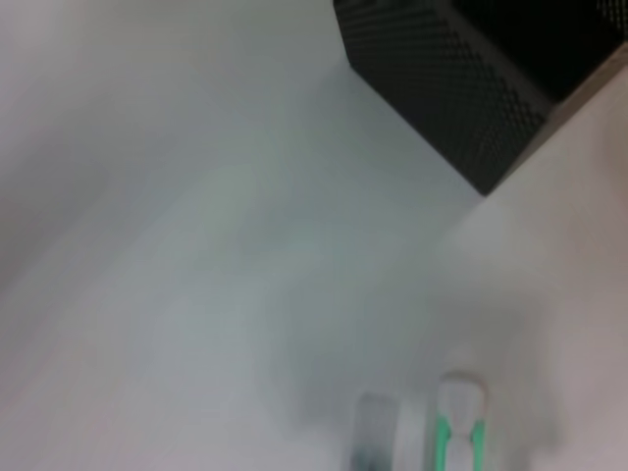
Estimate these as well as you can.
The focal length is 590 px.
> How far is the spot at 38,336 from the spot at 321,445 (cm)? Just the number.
11.5
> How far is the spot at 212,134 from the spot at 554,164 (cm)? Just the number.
12.5
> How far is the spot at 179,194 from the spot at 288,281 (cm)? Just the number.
5.4
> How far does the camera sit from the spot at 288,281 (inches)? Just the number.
8.6
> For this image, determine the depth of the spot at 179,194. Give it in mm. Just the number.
227
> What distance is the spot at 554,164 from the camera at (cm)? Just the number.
20.8
